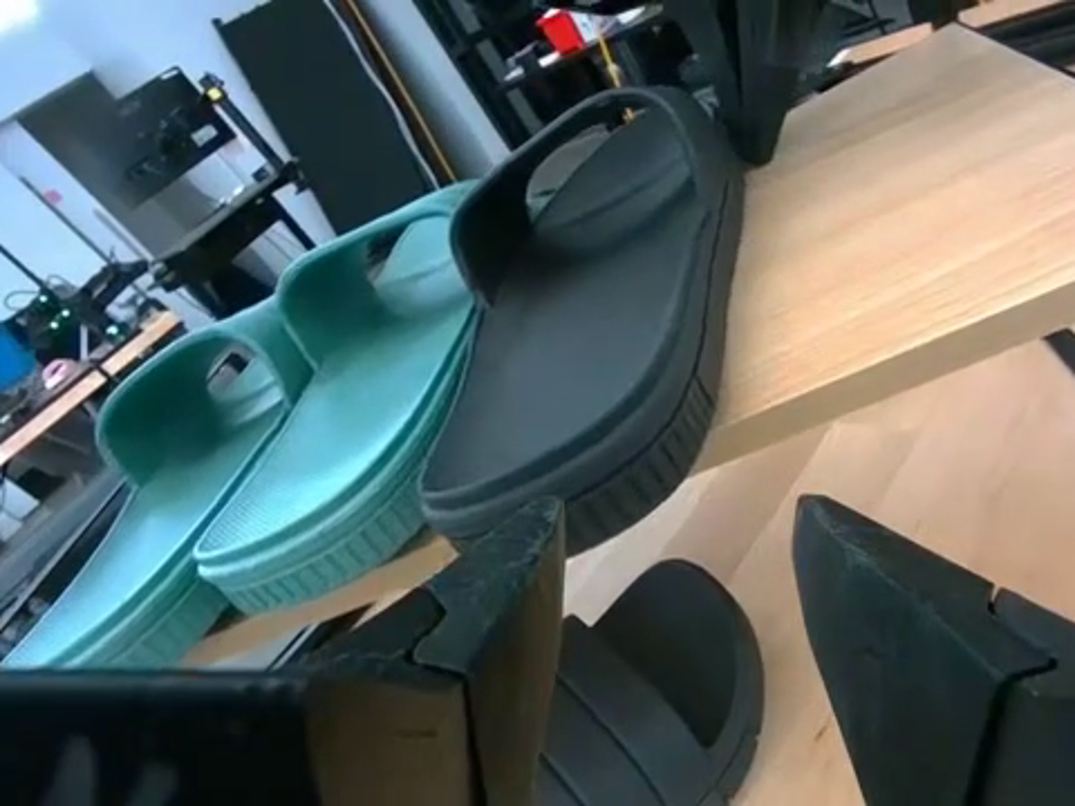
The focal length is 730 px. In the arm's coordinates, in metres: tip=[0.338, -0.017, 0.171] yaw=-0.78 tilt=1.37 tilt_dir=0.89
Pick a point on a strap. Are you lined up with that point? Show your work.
Strap: at (166, 417)
Going straight down, the gripper lands: below the image
Error right in the image ~ -0.230 m
Error up in the image ~ 0.190 m
Image right, in the arm's axes = (cos(yaw), sin(yaw)) = (cos(-0.78), sin(-0.78)) = (0.711, -0.703)
Image up, in the arm's axes = (-sin(yaw), cos(yaw)) = (0.703, 0.711)
Move = error right * image right + error up * image up = -0.230 * (0.711, -0.703) + 0.190 * (0.703, 0.711) = (-0.030, 0.297) m
Goal = tip + move = (0.338, -0.017) + (-0.030, 0.297) = (0.308, 0.280) m
Distance to move = sqrt((-0.030)**2 + 0.297**2) = 0.299 m
Lined up (within 0.02 m)? 0.299 >= 0.02, so no
